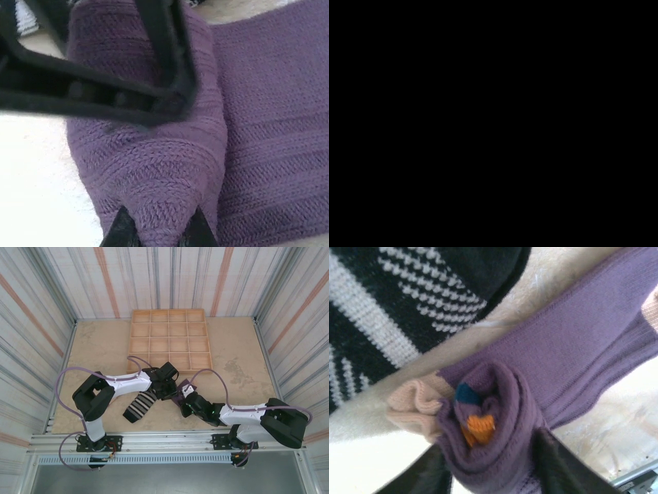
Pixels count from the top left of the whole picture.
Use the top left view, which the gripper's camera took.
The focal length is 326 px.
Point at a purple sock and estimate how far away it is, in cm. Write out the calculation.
Position in the image: (321, 117)
Edges: (232, 23), (308, 235)
Apparent size = sqrt((308 - 232)^2 + (235 - 23)^2) = 225 px
Actual size: about 8.1 cm
Depth = focal length * actual size / apparent size = 326 * 8.1 / 225 = 11.7 cm
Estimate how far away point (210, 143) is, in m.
0.088
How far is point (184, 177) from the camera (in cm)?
7.5
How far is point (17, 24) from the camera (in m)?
0.149
